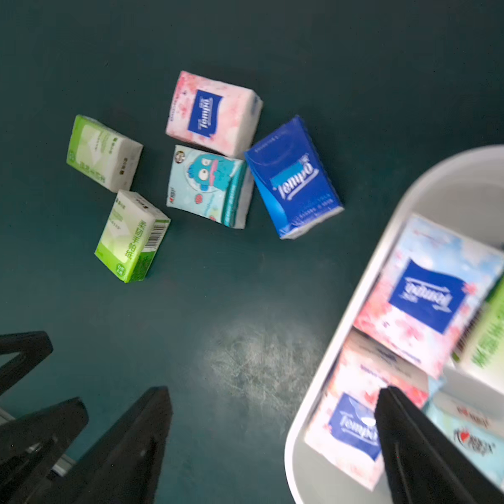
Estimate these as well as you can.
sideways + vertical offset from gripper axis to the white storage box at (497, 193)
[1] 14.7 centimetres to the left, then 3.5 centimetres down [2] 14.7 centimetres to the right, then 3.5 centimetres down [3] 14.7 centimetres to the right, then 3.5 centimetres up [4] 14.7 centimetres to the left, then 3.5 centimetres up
[3] 14.7 centimetres to the right, then 3.5 centimetres up
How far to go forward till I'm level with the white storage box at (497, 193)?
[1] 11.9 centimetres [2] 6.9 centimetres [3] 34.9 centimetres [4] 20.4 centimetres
[1] 11.9 centimetres
